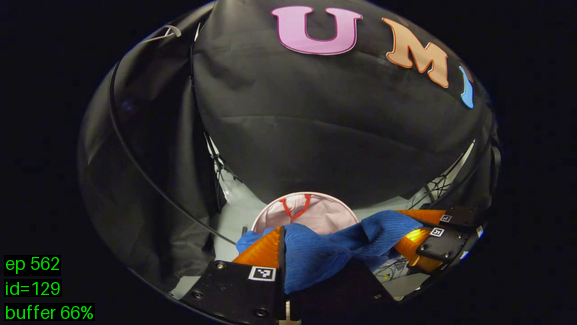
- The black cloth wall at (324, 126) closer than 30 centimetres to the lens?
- No
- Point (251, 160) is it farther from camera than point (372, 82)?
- Yes
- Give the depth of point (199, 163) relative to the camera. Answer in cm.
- 56.8 centimetres
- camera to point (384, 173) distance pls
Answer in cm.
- 56.9 centimetres
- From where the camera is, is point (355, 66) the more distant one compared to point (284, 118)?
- No
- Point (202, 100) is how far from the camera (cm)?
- 48.5 centimetres
